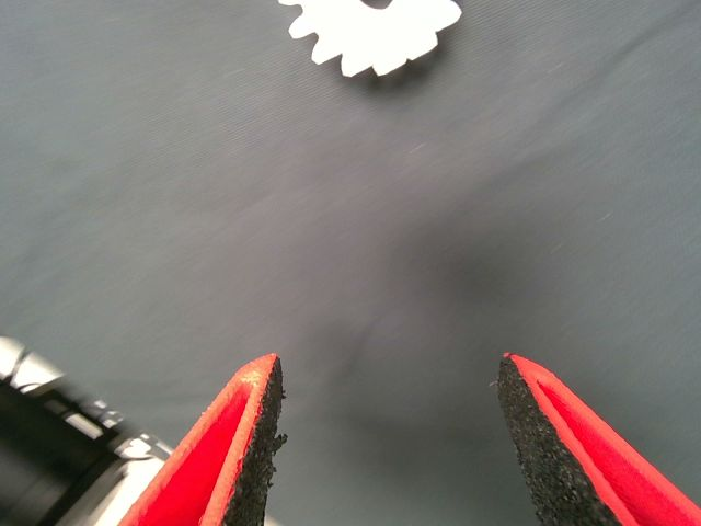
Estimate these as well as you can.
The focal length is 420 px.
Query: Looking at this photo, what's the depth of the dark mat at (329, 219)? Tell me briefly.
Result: I'd estimate 14.0 cm.
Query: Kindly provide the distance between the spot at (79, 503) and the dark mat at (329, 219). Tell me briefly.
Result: About 40.8 cm.
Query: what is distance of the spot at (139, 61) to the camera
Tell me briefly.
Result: Maybe 13.6 cm.
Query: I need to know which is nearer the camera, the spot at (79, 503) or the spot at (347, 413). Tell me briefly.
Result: It's the spot at (347, 413).
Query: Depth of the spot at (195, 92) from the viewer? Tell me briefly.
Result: Looks like 13.6 cm.
